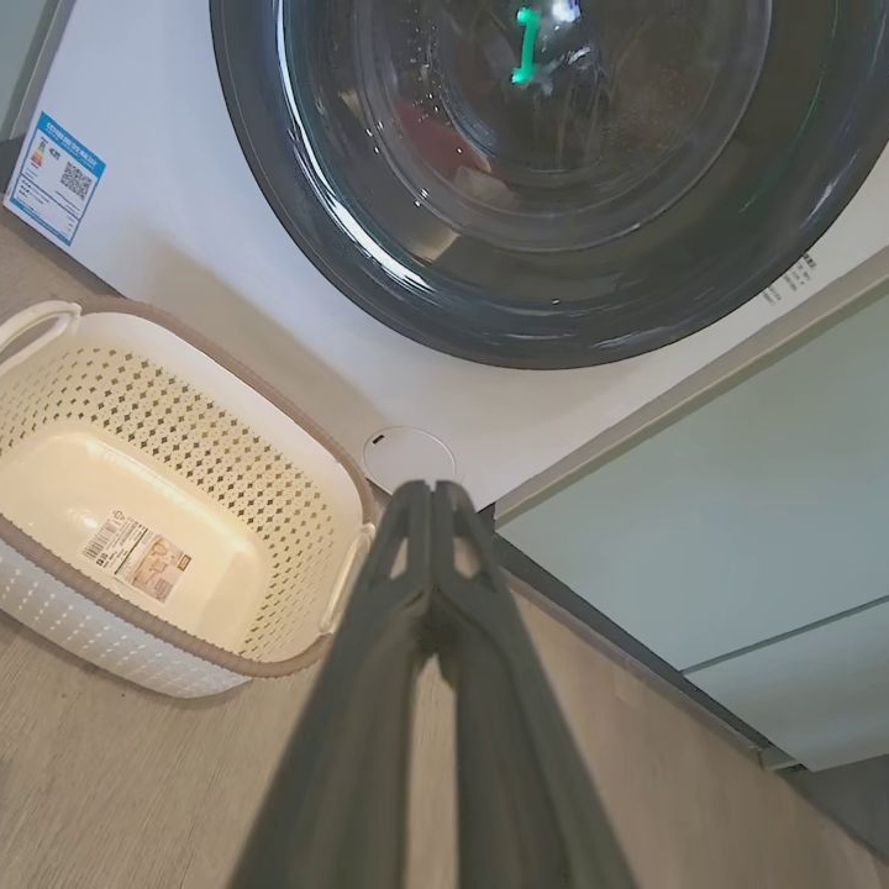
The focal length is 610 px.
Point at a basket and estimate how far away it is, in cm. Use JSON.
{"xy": [152, 508], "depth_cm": 57.2}
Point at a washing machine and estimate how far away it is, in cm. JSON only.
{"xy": [477, 205], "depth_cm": 53.8}
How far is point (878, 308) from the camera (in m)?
0.532
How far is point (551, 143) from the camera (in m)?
0.503
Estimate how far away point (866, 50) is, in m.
0.398
